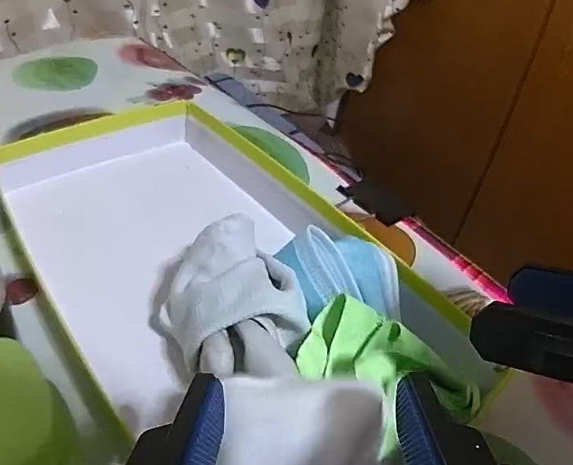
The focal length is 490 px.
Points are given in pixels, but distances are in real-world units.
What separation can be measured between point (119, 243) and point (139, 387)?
0.313ft

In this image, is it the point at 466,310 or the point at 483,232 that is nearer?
the point at 466,310

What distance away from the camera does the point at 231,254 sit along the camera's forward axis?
0.19 m

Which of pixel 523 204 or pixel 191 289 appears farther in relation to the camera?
pixel 523 204

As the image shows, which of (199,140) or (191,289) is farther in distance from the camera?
(199,140)

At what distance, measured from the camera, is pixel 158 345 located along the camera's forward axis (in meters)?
0.21

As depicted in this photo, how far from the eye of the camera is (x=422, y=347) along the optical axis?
17.9 cm

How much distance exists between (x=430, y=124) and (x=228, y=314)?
3.023 ft

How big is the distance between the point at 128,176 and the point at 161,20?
50.1 centimetres

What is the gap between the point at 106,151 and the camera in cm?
31.7

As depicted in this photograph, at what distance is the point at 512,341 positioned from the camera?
130mm

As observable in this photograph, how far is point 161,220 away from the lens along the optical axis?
0.28 metres

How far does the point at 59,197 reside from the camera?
283 mm

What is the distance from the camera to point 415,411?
0.324 feet

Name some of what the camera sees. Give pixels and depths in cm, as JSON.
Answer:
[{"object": "green cloth", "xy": [356, 347], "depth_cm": 17.8}, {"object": "white sock", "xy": [301, 458], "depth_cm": 12.8}, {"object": "blue face mask", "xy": [356, 261], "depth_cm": 22.1}]

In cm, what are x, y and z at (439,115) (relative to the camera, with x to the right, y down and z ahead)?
(32.0, -25.0, 97.2)

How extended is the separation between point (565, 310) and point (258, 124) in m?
0.30

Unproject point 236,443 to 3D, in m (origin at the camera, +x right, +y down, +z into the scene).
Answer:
(-0.015, 0.061, 0.131)
